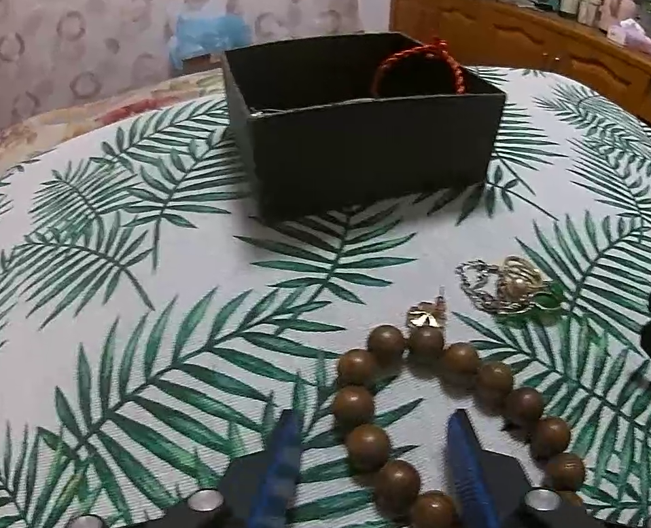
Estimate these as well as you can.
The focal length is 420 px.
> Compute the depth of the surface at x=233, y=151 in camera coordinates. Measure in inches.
10.1
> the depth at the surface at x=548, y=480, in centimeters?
10.1
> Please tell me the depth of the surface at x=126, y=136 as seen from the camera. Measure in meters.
0.281
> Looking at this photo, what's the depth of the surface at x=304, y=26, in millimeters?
1888
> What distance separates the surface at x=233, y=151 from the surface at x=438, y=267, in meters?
0.153
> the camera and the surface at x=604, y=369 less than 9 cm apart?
No.
